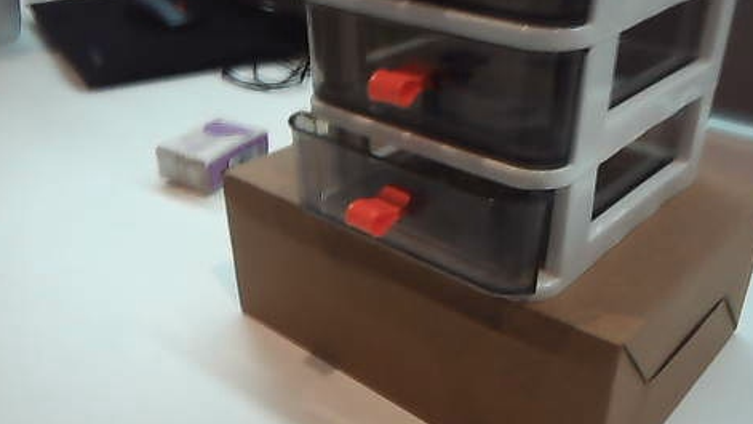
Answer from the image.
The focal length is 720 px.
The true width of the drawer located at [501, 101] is 4 cm.
